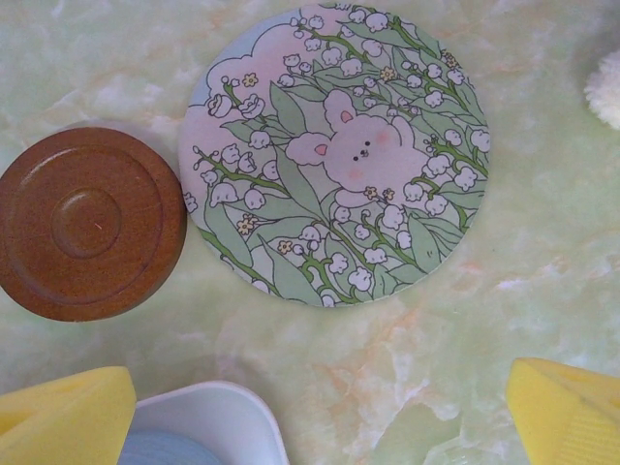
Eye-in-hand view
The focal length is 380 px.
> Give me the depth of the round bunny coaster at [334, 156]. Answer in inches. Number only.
8.5
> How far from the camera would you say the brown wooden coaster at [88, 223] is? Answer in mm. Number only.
210
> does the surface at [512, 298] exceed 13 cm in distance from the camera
Yep
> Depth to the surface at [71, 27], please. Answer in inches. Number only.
9.2
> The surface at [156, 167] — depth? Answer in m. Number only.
0.210
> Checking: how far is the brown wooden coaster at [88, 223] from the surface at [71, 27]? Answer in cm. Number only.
12.8
